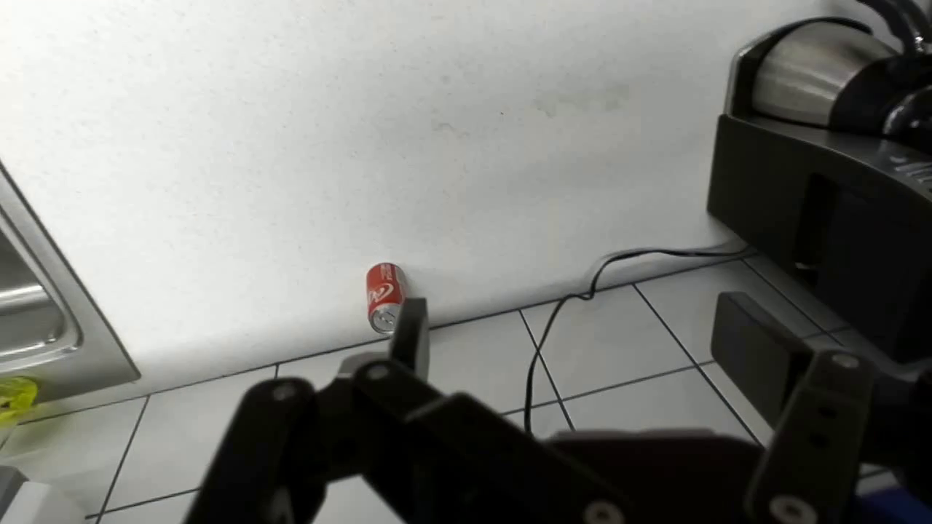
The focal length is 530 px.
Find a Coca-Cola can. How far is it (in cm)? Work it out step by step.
Position in the image: (383, 277)
Edges: (384, 262), (388, 333)
Size in pixels = sqrt((388 - 384)^2 + (333 - 262)^2) = 71 px
True size: about 10.5 cm
Depth = focal length * true size / size in pixels = 530 * 10.5 / 71 = 78.4 cm
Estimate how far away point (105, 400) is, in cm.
83.1
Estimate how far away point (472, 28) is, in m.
0.636
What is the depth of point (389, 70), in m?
0.645
